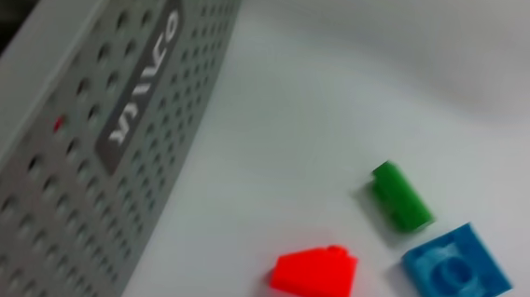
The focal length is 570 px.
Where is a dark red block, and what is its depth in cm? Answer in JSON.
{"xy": [317, 275], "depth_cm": 23.1}
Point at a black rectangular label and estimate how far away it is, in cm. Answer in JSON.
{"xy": [116, 135], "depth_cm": 15.3}
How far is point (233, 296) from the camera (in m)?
0.240
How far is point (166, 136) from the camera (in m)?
0.206
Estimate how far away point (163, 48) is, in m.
0.168
